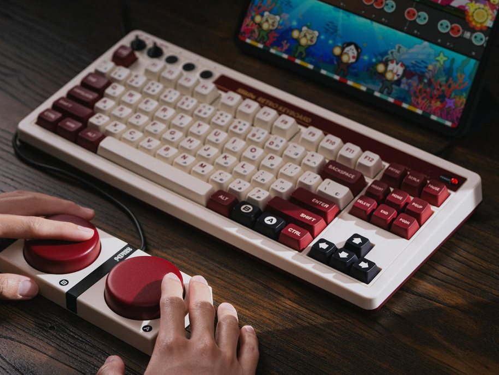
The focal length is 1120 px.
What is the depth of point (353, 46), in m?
1.02
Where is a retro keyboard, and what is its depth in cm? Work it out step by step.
Location: (257, 166)
Opposite edges: (58, 91), (446, 236)
Span in the image = √((446 − 58)² + (236 − 91)²) = 414 px
Physical span ≈ 35.3 cm
Distance = focal length × physical span ÷ span in the image = 1120 × 35.3 ÷ 414 = 95.5 cm
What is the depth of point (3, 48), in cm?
113.5
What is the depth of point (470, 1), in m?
0.96
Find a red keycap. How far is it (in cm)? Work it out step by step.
Location: (296, 215)
Opposite edges: (268, 202), (323, 229)
Span in the image = √((323 − 268)² + (229 − 202)²) = 61 px
Physical span ≈ 5.0 cm
Distance = focal length × physical span ÷ span in the image = 1120 × 5.0 ÷ 61 = 91.8 cm
